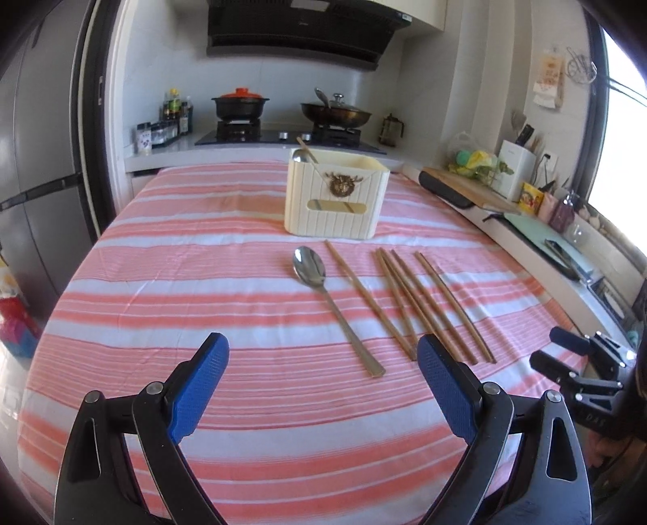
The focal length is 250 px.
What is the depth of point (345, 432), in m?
0.17
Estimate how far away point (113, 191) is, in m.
0.58
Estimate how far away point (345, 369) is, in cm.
22.4
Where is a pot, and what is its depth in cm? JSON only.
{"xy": [241, 104], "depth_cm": 79.8}
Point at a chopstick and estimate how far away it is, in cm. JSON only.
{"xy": [428, 267], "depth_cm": 38.7}
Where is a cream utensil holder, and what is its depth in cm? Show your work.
Location: (313, 208)
Edges: (287, 190), (383, 198)
Apparent span = √((383 - 287)² + (198 - 190)²) = 96 px
Physical span ≈ 15.5 cm
Depth = focal length · physical span / apparent span = 250 · 15.5 / 96 = 40.4 cm
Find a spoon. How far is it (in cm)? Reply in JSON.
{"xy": [308, 265], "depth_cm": 32.5}
